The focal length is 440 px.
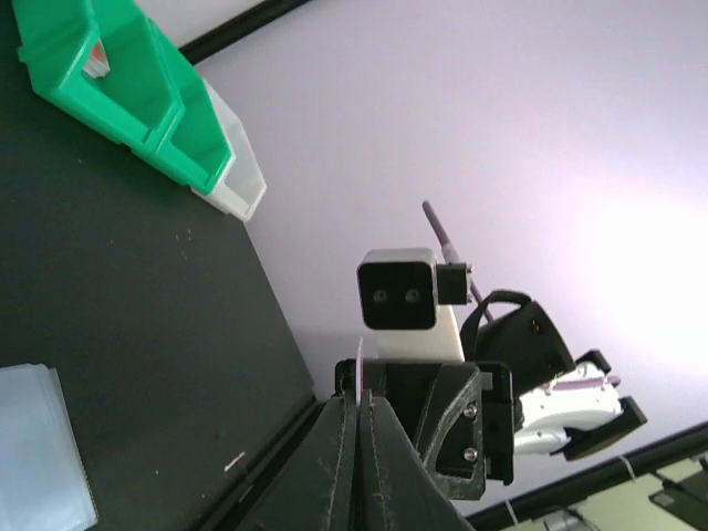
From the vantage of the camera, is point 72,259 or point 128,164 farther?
point 128,164

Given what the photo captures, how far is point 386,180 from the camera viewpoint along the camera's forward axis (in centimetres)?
79.3

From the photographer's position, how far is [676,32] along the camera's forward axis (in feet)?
2.409

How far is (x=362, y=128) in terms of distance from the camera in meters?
0.804

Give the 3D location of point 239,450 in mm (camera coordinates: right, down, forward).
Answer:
(-115, 180, 428)

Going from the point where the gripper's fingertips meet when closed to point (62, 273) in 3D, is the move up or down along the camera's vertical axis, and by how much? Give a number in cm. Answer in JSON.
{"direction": "up", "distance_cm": 2.9}

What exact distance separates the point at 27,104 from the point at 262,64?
55.6cm

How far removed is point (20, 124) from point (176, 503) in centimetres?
31.5

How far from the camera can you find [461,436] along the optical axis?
210 millimetres

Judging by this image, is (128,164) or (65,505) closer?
(65,505)

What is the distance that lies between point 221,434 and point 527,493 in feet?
1.827

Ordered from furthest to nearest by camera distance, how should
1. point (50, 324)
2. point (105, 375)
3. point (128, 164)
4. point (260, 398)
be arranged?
point (260, 398) → point (128, 164) → point (105, 375) → point (50, 324)

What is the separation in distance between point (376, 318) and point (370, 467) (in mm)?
174

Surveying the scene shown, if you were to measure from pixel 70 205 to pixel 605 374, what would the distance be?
560 millimetres

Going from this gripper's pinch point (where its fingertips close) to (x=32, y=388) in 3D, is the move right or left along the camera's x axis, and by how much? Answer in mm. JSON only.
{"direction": "left", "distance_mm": 178}

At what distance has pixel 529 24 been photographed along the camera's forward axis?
76.8 cm

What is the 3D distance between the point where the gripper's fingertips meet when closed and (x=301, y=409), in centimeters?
56.8

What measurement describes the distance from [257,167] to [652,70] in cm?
68.9

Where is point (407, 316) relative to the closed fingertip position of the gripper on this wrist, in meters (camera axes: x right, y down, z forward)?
(0.027, -0.007, 0.138)

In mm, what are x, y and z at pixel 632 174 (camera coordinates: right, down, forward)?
(468, -159, 728)

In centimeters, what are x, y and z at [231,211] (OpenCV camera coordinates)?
(-18.2, -8.3, 64.2)

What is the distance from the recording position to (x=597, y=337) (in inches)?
28.49

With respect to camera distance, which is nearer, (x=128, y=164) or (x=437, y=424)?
(x=437, y=424)

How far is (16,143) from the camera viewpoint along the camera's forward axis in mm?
324

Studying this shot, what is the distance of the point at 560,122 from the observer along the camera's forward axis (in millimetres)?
750

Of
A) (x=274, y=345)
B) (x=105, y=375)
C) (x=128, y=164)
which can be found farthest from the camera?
(x=274, y=345)

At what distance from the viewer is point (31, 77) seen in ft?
1.201
